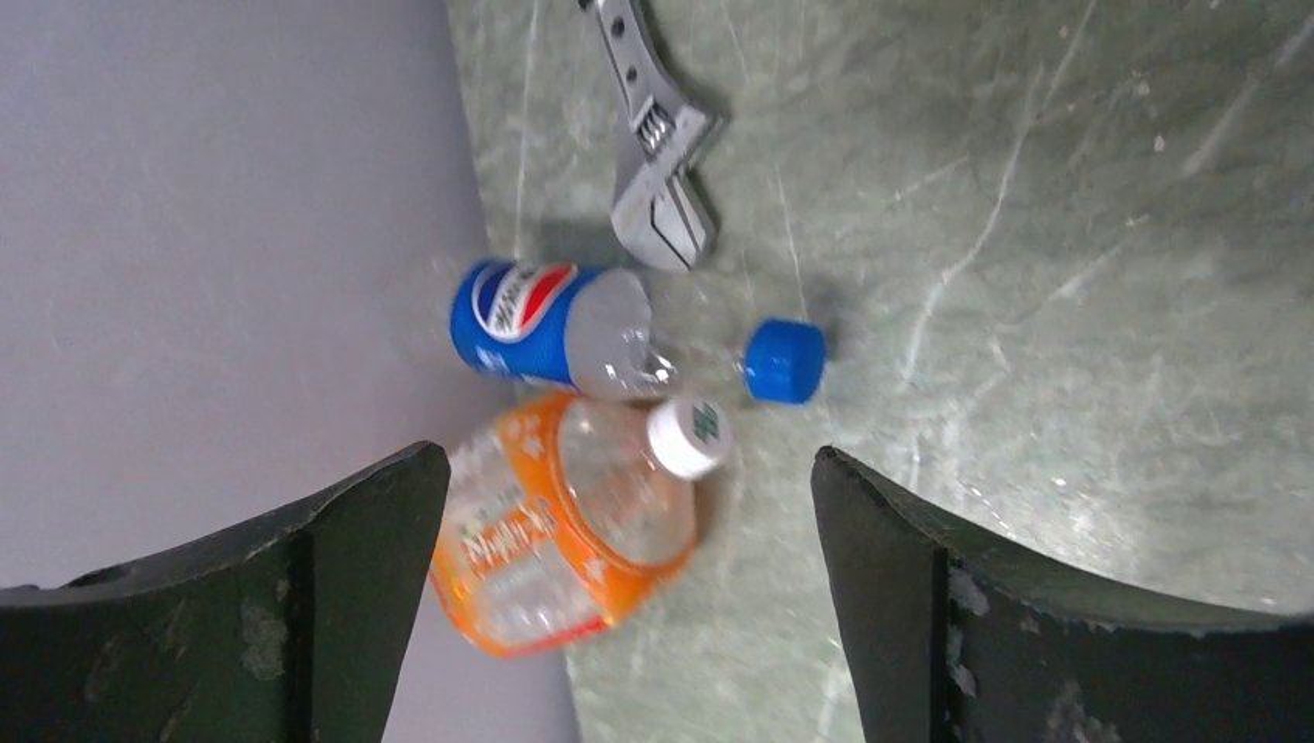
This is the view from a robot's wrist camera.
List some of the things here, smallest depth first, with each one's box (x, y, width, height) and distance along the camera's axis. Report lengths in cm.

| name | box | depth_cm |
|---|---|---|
| clear Pepsi bottle | [448, 259, 379, 145] | 26.4 |
| orange labeled plastic bottle | [429, 393, 304, 263] | 26.7 |
| metal adjustable wrench | [580, 0, 142, 271] | 28.0 |

